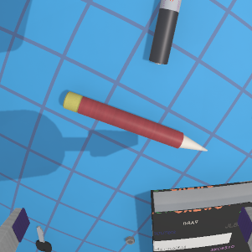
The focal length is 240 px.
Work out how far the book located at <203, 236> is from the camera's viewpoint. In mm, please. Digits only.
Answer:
210
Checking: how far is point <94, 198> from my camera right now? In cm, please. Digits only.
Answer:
23.4
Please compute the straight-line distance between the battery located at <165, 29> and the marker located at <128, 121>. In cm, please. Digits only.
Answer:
7.5
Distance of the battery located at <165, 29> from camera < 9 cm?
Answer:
no
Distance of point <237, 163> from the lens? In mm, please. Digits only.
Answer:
212
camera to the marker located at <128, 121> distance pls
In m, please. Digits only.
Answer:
0.184
